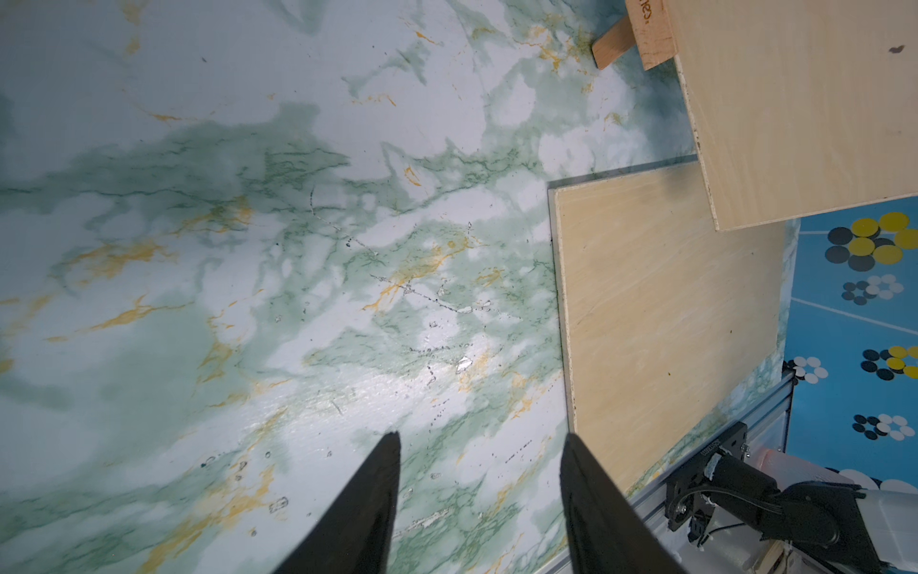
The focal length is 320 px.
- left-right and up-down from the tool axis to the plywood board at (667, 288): 0.201m right; 0.079m down
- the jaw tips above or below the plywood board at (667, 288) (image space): below
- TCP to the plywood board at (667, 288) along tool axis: 0.229m
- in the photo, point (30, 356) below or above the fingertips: above
